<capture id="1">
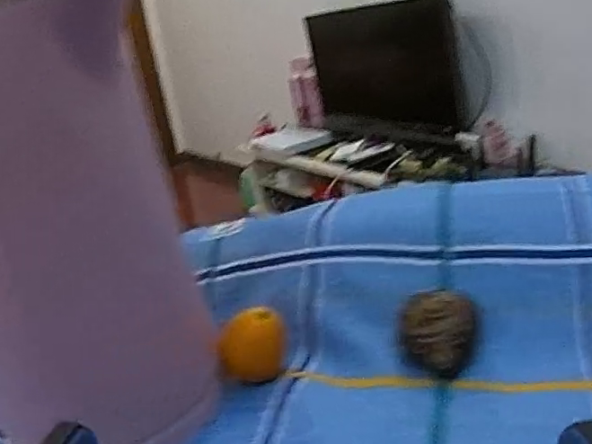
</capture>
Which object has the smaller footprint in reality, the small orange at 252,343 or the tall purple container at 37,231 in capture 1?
the small orange

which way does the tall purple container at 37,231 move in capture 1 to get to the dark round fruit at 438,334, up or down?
down

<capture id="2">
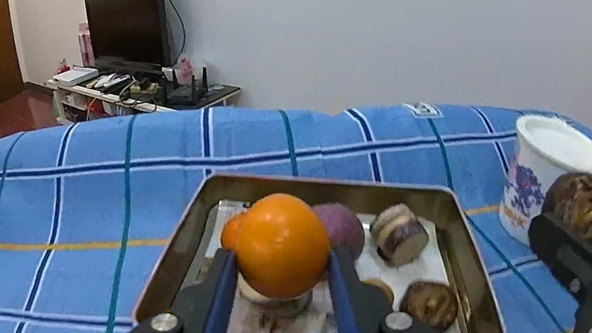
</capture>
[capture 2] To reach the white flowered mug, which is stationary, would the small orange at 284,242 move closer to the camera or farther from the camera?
farther

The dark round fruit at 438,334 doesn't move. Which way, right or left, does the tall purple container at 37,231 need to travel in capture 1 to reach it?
right

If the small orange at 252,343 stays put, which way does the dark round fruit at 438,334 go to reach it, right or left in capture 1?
left

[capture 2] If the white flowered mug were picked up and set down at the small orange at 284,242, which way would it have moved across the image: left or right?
left

